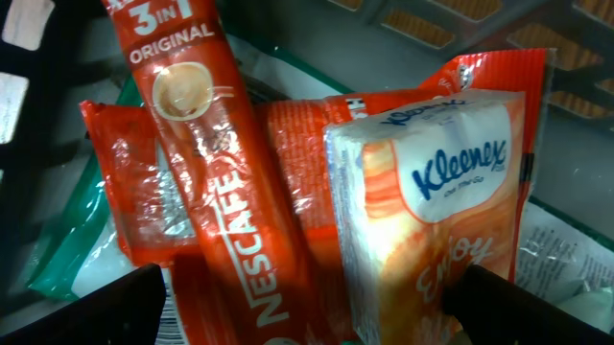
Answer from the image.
Q1. In this picture, how far from the camera is the point at <555, 114>, in millimeters? No need to be exact. Leave out the unit.
A1. 139

Q2. Seen from the camera, which is farther off, the point at <20, 260> or the point at <123, 125>?
A2. point at <20, 260>

Q3. How far do you reckon the point at <303, 134> is from the point at <169, 158>, in millimeters? No need to be exact. Leave out the unit.
A3. 41

Q4. Based on this photo, what's the distance between the point at <206, 100> and the point at <20, 260>, in millimeters? No need to be exact. Leave out the unit.
A4. 118

